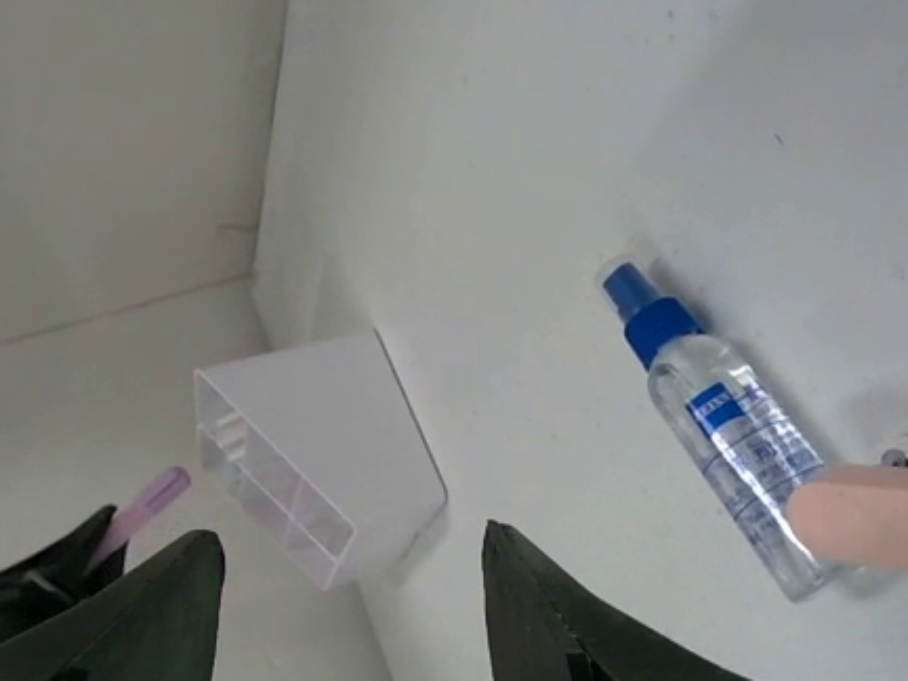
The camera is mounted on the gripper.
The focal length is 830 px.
Question: In this wrist-cam shot, is the bottle seen at (738,434) on the left or the right side of the fingers?
Answer: right

Question: How far forward is the bottle seen at (738,434), measured from the fingertips along where the gripper points, in cm?
Answer: 8.2 centimetres

